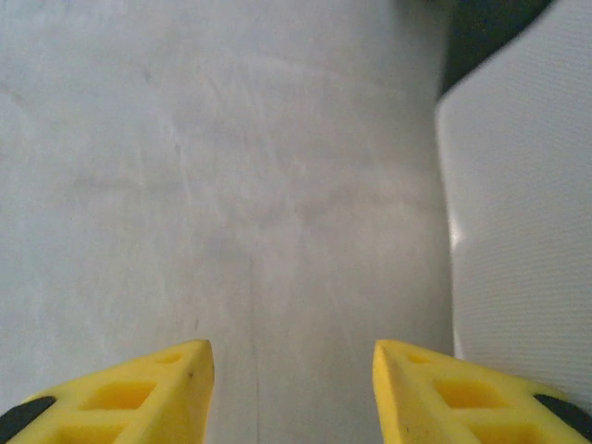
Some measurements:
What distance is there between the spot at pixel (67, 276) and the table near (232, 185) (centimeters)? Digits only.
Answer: 5.9
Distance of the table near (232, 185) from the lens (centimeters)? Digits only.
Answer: 12.4
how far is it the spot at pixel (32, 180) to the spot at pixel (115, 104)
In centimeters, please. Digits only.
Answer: 3.5
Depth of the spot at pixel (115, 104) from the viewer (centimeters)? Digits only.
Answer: 12.0
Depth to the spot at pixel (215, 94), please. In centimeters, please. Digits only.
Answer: 12.7
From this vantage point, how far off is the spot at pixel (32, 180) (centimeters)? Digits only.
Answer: 11.3
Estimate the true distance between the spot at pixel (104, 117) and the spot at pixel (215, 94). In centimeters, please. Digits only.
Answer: 3.7
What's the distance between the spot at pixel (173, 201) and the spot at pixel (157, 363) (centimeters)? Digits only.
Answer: 5.9
